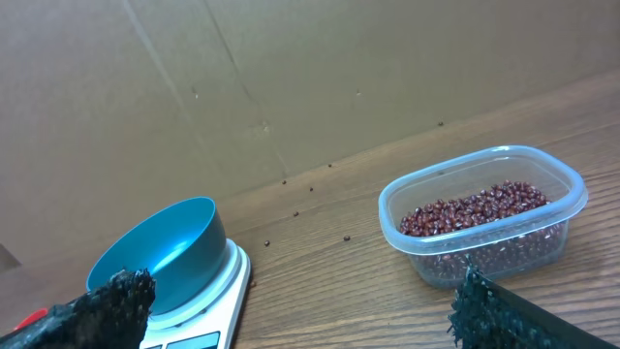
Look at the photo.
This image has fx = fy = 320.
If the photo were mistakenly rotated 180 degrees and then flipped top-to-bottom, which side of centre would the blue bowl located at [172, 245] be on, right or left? right
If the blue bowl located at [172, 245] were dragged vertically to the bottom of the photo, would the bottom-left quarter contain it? yes
